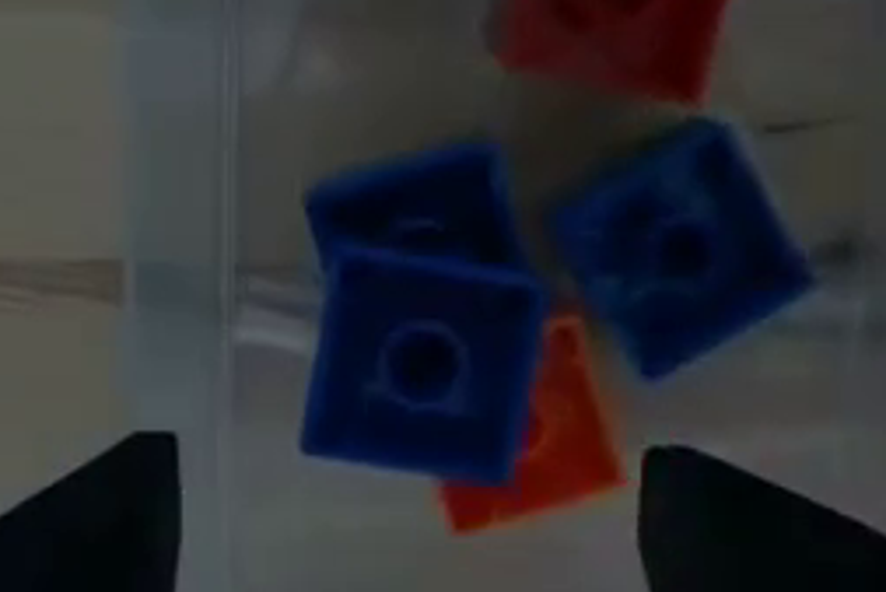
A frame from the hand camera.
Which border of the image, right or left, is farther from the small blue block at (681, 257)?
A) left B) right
A

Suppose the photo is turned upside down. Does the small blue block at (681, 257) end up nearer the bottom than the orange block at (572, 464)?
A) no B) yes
B

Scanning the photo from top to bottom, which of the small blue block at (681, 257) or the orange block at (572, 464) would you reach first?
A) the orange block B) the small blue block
B

